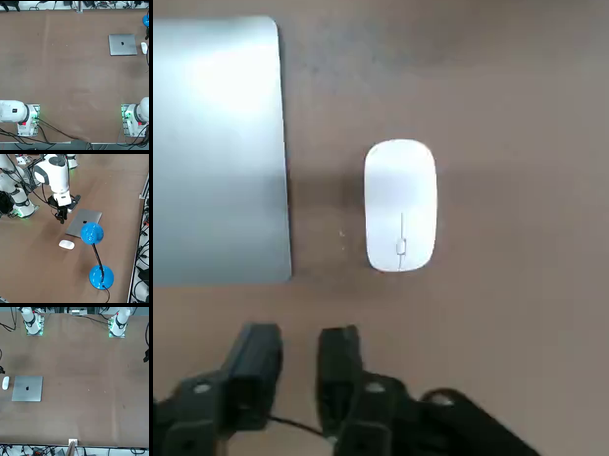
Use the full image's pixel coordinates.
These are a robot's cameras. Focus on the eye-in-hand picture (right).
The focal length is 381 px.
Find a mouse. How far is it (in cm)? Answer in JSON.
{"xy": [399, 205], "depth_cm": 31.3}
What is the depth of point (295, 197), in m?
0.322
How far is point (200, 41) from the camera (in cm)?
28.5
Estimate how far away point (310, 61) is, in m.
0.295
